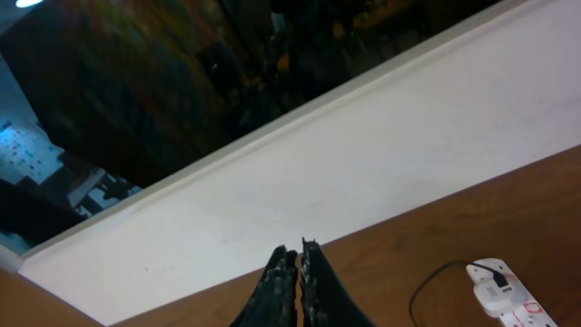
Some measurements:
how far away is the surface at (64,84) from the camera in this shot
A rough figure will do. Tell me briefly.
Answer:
Close to 734 mm.
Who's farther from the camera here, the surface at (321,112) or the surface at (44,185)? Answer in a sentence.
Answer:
It's the surface at (44,185).
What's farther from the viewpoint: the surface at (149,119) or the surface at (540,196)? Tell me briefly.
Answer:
the surface at (149,119)
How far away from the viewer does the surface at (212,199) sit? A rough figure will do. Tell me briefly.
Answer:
Around 743 mm.
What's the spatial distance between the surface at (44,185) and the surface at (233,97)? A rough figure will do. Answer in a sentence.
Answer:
They're about 571 mm apart.
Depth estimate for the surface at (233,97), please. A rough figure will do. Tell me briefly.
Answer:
About 786 mm from the camera.
